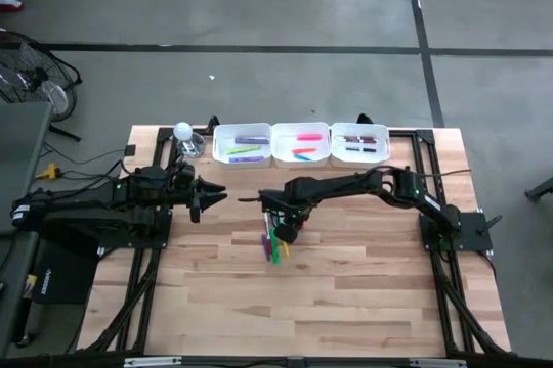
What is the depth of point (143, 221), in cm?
91.0
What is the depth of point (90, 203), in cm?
77.1
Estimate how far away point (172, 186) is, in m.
0.812
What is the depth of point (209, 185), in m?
0.873
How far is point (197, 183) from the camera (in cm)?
86.6
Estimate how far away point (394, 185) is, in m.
0.762
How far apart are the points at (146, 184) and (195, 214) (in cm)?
12.7
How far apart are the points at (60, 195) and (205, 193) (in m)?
0.330
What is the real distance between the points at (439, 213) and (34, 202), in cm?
99.4
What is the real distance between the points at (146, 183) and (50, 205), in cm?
24.5
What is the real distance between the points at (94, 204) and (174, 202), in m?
0.183
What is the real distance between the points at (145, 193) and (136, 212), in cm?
20.0
